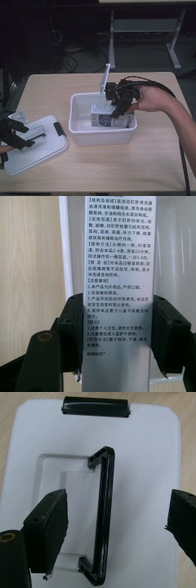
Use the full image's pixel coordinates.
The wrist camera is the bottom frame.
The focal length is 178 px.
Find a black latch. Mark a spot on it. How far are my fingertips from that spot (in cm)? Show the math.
Where the fingertips would meet: at (118, 501), depth ~ 11.4 cm
Black latch: at (95, 406), depth ~ 18.0 cm
Forward = object depth - fingertip depth = 18.0 - 11.4 = 6.6 cm
Right of the fingertips ~ -1.8 cm
Down from the fingertips ~ -9.3 cm
Total distance = sqrt(forward**2 + right**2 + down**2) = sqrt(6.6**2 + (-1.8)**2 + (-9.3)**2) = 11.5 cm
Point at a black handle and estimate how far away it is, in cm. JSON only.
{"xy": [104, 514], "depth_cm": 12.8}
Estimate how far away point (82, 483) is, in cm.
17.6
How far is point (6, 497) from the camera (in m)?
0.17
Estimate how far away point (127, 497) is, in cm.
17.2
